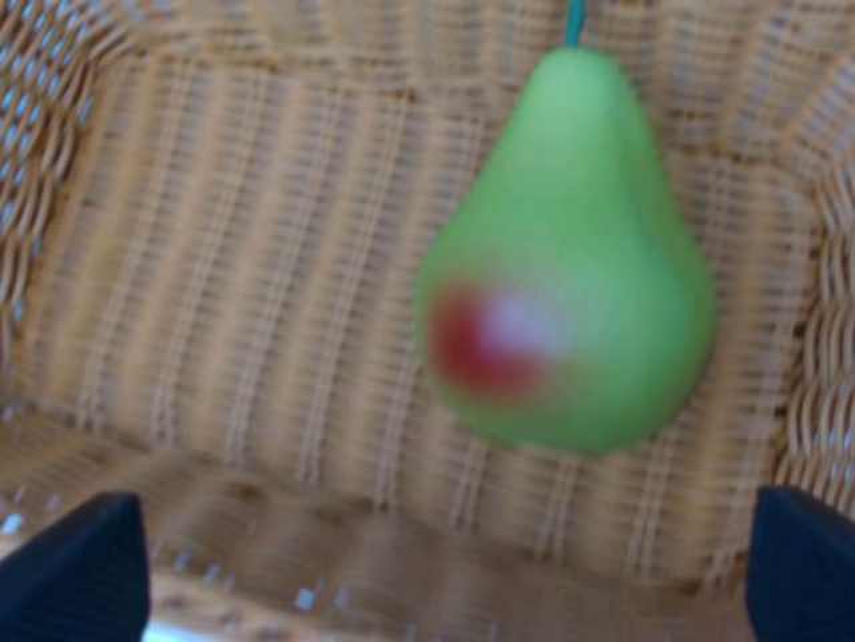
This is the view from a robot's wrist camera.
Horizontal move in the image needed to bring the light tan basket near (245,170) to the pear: right.
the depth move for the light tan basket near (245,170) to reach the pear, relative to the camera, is closer
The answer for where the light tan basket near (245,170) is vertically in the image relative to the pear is up.
